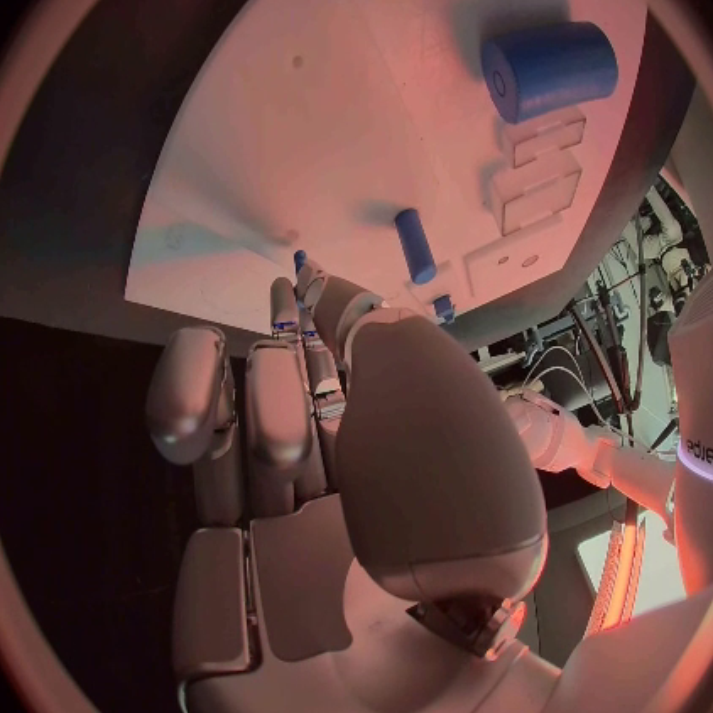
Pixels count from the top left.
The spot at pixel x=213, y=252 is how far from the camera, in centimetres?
13.6

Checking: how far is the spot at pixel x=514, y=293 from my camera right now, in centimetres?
32.8

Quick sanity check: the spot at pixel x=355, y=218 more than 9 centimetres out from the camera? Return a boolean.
True

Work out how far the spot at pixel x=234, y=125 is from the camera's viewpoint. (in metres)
0.074

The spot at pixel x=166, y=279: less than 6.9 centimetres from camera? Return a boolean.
False

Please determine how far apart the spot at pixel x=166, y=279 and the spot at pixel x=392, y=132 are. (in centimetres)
18.0

